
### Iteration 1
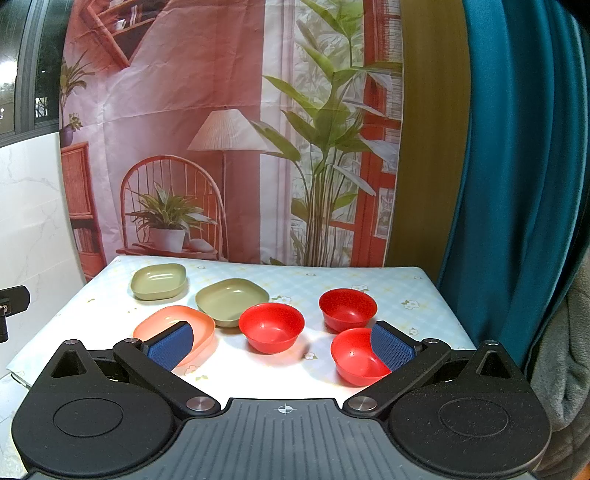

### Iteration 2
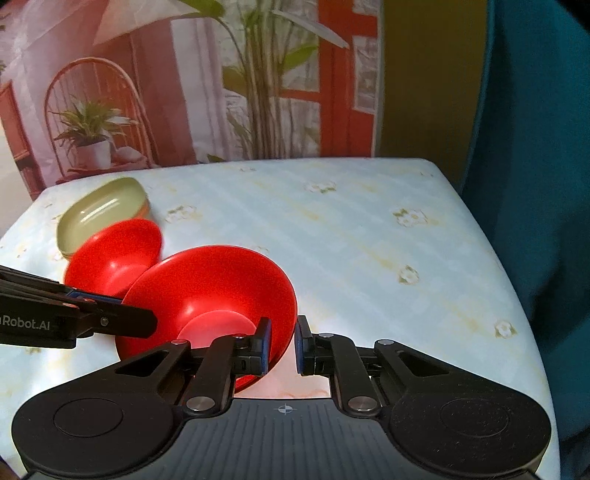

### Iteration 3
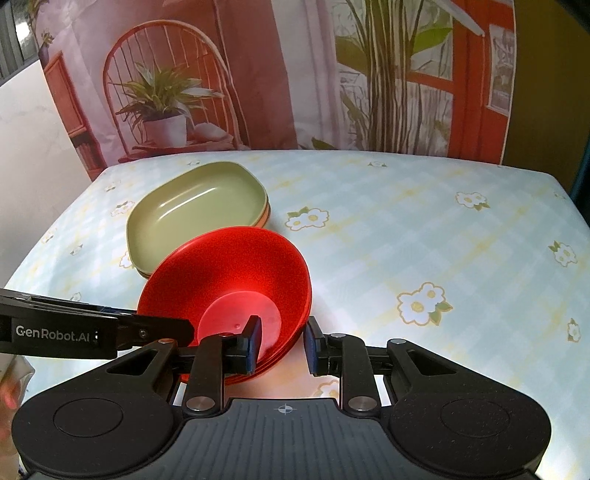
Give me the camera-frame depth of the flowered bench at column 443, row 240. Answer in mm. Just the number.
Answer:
239
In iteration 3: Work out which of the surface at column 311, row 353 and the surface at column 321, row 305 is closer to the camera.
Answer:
surface at column 311, row 353
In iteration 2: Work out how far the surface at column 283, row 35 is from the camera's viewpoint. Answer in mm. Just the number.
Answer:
373
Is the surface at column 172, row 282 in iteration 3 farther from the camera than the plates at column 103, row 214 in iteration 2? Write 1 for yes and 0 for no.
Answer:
0
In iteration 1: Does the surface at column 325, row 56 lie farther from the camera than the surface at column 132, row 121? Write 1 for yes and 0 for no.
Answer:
0
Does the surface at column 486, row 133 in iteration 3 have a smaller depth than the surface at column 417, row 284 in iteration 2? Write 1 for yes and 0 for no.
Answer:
0
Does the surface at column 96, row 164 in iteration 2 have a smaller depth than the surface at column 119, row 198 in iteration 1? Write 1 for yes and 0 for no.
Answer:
1
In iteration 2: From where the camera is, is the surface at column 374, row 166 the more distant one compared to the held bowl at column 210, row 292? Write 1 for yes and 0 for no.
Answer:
1
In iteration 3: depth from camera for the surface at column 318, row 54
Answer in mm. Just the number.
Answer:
363
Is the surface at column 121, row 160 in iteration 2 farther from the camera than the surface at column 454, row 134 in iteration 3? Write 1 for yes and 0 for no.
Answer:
1
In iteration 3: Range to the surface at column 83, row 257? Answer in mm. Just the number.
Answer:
328
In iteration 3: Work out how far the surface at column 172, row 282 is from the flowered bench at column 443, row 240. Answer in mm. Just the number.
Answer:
245
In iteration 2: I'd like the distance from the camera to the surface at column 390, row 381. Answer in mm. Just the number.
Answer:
68
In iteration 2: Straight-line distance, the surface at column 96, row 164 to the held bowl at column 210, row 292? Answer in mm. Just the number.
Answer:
725
